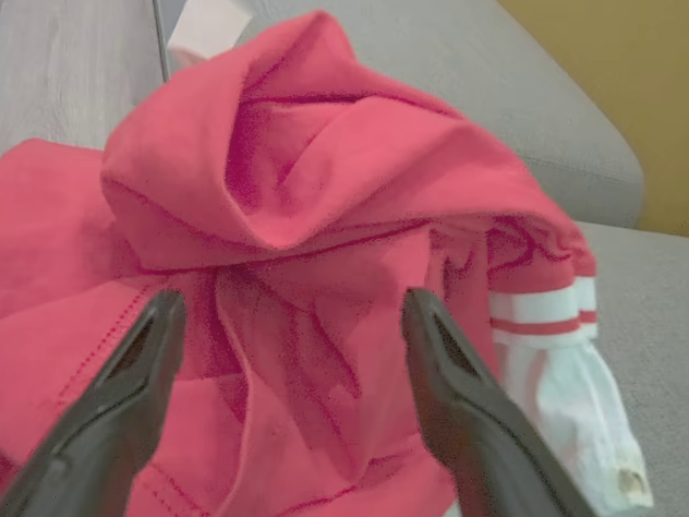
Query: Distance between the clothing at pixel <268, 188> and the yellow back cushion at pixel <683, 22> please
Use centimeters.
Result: approx 83.1 cm
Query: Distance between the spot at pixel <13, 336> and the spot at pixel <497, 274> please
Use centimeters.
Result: approx 14.7 cm
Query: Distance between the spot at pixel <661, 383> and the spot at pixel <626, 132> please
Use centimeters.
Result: approx 54.2 cm
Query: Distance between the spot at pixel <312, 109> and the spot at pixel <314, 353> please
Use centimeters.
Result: approx 7.4 cm
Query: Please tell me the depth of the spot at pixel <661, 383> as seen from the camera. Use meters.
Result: It's 0.381 m away.
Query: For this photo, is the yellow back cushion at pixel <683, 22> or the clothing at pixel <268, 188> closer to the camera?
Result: The clothing.
